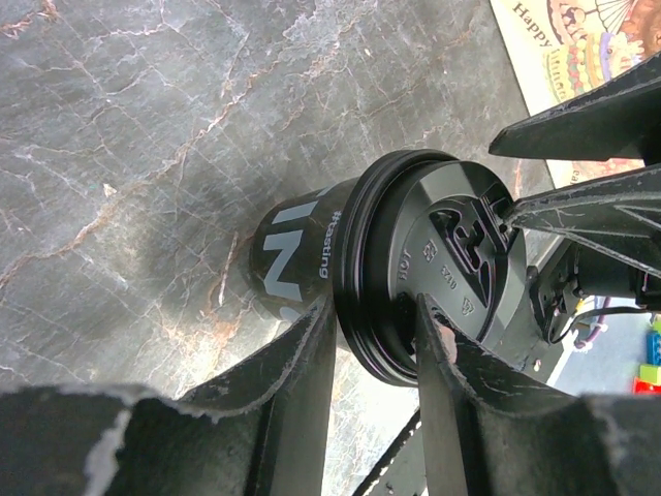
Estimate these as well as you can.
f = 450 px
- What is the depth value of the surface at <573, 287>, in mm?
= 446
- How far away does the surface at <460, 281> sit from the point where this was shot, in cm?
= 16
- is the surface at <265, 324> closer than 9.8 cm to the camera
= no
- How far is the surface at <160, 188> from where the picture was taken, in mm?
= 195
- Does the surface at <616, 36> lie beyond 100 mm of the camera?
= yes
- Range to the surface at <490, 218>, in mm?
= 162
